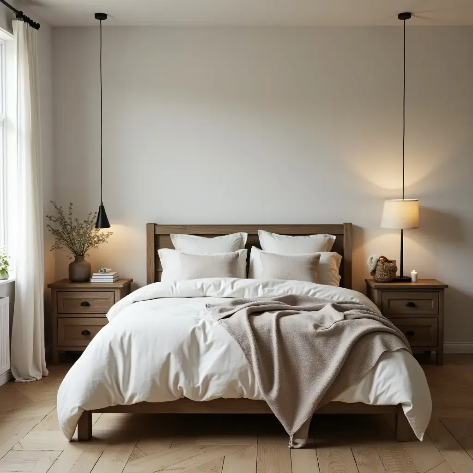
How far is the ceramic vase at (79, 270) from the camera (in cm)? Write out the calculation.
Edges: (79, 255), (79, 282)
Real size ≈ 23.2 cm
Apparent size = 282 - 255 = 27 px
Focal length ≈ 550 px
Depth = focal length × real size / apparent size = 550 × 23.2 / 27 = 472.6 cm
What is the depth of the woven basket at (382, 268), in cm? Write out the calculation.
Edges: (368, 268), (397, 268)
Real size ≈ 24.9 cm
Apparent size = 397 - 368 = 29 px
Depth = focal length × real size / apparent size = 550 × 24.9 / 29 = 472.2 cm
